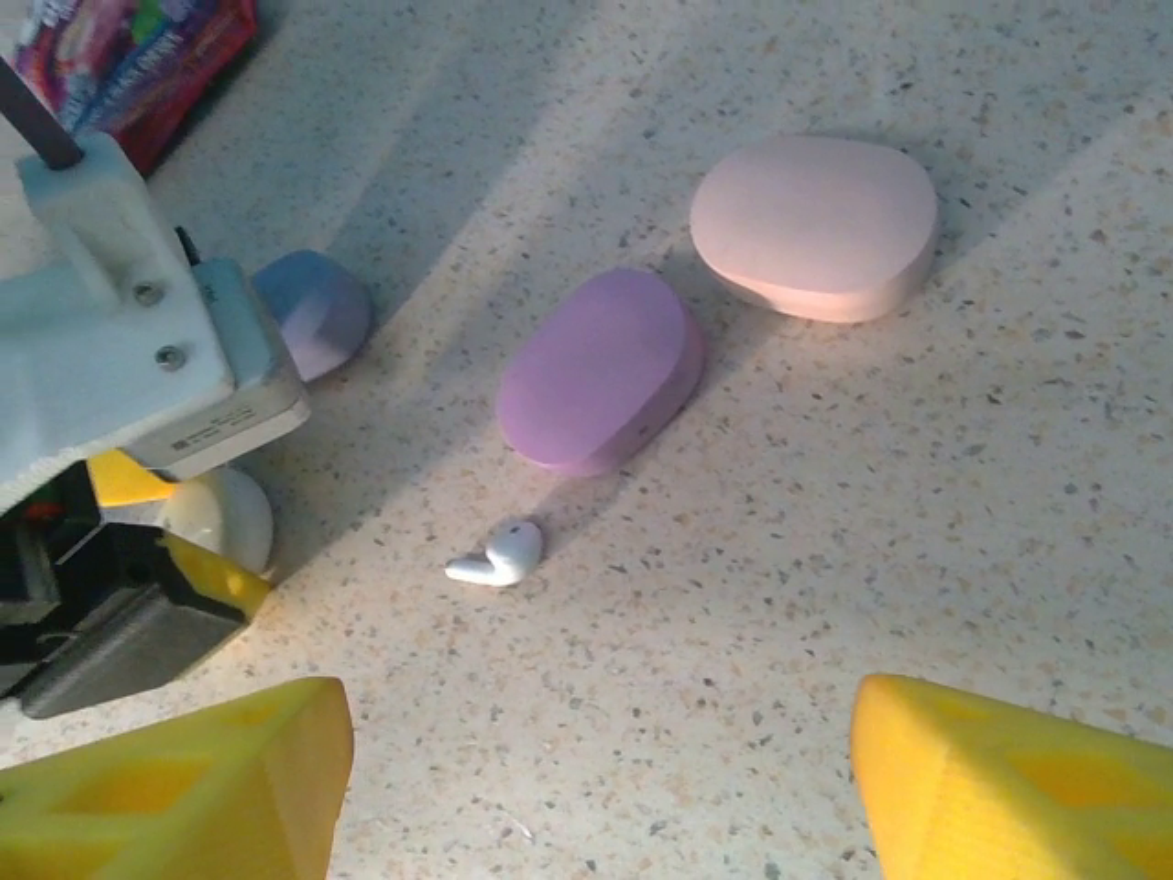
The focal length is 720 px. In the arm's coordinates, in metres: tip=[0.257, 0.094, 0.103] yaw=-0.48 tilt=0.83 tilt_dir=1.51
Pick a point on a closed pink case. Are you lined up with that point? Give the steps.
Closed pink case: pixel (816, 224)
Spot straight below the gripper: (757, 683)
Gap right in the image: about 0.028 m
Gap up in the image: about 0.105 m
Image right, in the arm's axes = (cos(yaw), sin(yaw)) = (cos(-0.48), sin(-0.48)) = (0.887, -0.462)
Image up, in the arm's axes = (-sin(yaw), cos(yaw)) = (0.462, 0.887)
Move = gap right * image right + gap up * image up = 0.028 * (0.887, -0.462) + 0.105 * (0.462, 0.887) = (0.073, 0.080) m
Goal = tip + move = (0.257, 0.094) + (0.073, 0.080) = (0.330, 0.174) m
Distance to move = sqrt(0.073^2 + 0.080^2) = 0.108 m
Lined up (within 0.02 m)? 0.108 >= 0.02, so no
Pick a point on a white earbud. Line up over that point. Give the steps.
White earbud: pixel (499, 552)
Spot straight below the gripper: (757, 683)
Gap right in the image: about -0.068 m
Gap up in the image: about 0.036 m
Image right, in the arm's axes = (cos(yaw), sin(yaw)) = (cos(-0.48), sin(-0.48)) = (0.887, -0.462)
Image up, in the arm's axes = (-sin(yaw), cos(yaw)) = (0.462, 0.887)
Move = gap right * image right + gap up * image up = -0.068 * (0.887, -0.462) + 0.036 * (0.462, 0.887) = (-0.044, 0.063) m
Goal = tip + move = (0.257, 0.094) + (-0.044, 0.063) = (0.213, 0.157) m
Distance to move = sqrt((-0.044)^2 + 0.063^2) = 0.077 m
Lined up already (within 0.02 m)? 0.077 >= 0.02, so no
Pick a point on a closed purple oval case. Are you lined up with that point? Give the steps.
Closed purple oval case: pixel (602, 365)
Spot straight below the gripper: (757, 683)
Gap right in the image: about -0.028 m
Gap up in the image: about 0.079 m
Image right, in the arm's axes = (cos(yaw), sin(yaw)) = (cos(-0.48), sin(-0.48)) = (0.887, -0.462)
Image up, in the arm's axes = (-sin(yaw), cos(yaw)) = (0.462, 0.887)
Move = gap right * image right + gap up * image up = -0.028 * (0.887, -0.462) + 0.079 * (0.462, 0.887) = (0.012, 0.083) m
Goal = tip + move = (0.257, 0.094) + (0.012, 0.083) = (0.269, 0.177) m
Distance to move = sqrt(0.012^2 + 0.083^2) = 0.084 m
Lined up (within 0.02 m)? 0.084 >= 0.02, so no
